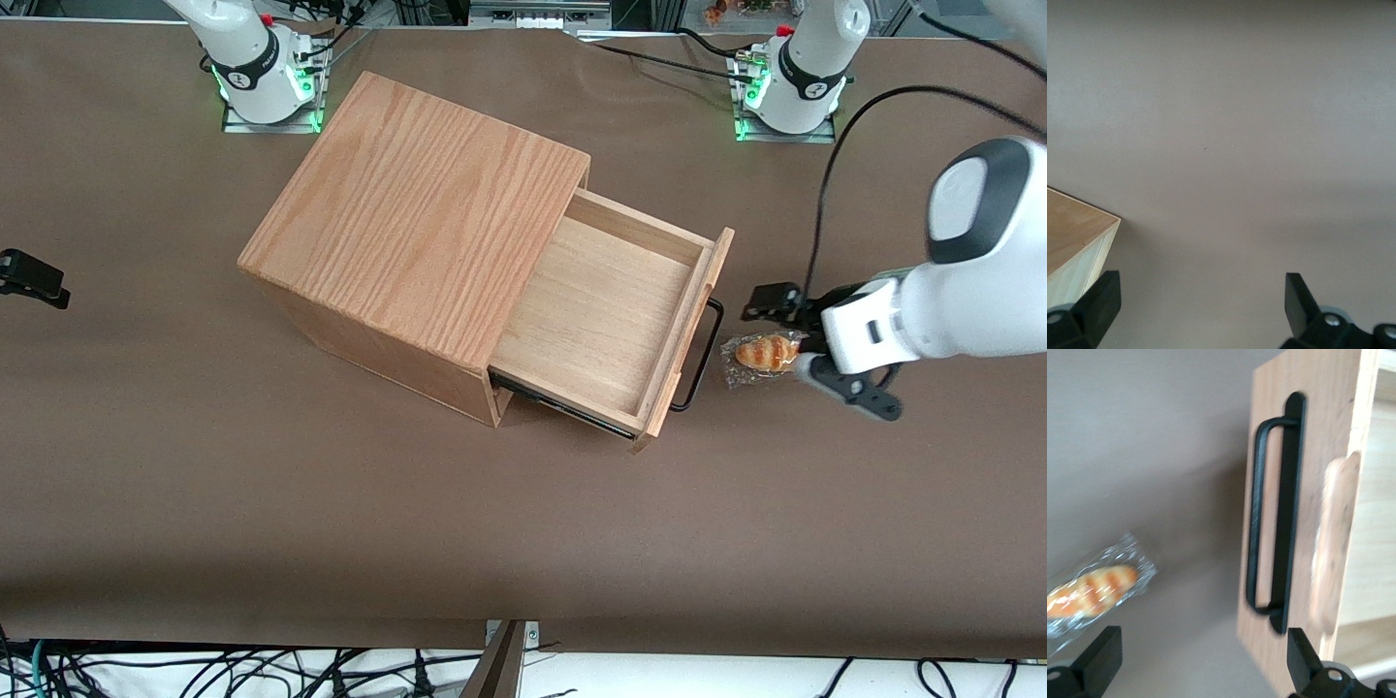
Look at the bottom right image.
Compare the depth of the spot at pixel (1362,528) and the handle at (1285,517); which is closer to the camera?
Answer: handle at (1285,517)
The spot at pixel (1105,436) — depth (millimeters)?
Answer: 372
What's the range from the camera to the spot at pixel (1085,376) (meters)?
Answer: 0.35
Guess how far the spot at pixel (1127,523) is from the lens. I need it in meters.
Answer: 0.40
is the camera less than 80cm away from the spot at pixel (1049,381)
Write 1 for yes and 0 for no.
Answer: 1
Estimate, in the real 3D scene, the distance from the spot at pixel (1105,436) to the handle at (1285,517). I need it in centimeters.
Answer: 27
